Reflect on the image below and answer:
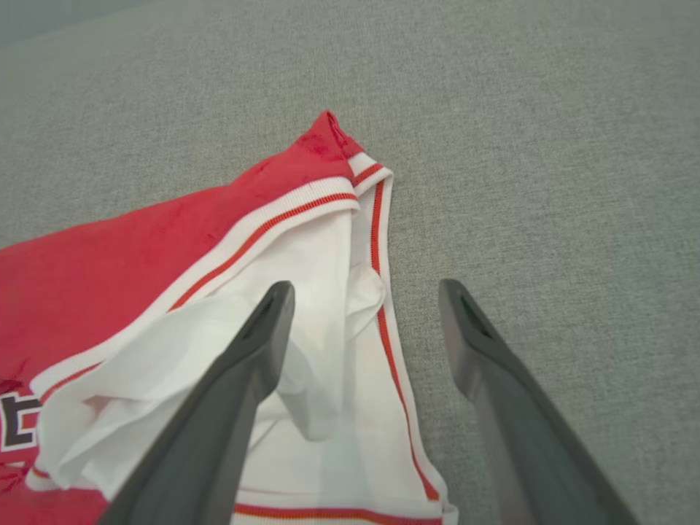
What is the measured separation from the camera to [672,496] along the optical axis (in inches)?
4.82

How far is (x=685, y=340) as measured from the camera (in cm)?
13.8

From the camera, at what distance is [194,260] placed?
17.1 centimetres

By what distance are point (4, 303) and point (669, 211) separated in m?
0.33

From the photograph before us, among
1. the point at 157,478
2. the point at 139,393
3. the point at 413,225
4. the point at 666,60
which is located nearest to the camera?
the point at 157,478

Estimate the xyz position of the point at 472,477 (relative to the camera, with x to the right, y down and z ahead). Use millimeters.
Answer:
(45, 80, 133)

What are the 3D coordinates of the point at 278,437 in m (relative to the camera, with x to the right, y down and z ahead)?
(-0.028, 0.069, 0.142)

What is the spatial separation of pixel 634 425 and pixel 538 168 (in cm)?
11.6

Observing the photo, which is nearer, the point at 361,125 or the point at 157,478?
the point at 157,478

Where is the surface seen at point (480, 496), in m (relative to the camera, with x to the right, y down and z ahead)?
(0.048, 0.086, 0.131)

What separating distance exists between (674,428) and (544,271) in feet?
0.24

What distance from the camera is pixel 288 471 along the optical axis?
5.48 inches

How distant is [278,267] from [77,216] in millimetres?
132

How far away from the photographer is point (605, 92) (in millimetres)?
187

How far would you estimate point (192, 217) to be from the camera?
0.593 feet

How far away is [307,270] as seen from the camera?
153 mm

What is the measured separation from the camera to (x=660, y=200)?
161mm

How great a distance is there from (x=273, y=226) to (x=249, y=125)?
0.09m

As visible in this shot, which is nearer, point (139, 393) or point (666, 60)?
point (139, 393)

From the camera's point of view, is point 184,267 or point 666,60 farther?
point 666,60

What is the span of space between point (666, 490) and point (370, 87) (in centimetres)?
22.6

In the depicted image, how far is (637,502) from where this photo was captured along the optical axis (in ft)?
0.41

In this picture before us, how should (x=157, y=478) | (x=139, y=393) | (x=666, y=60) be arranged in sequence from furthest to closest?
1. (x=666, y=60)
2. (x=139, y=393)
3. (x=157, y=478)
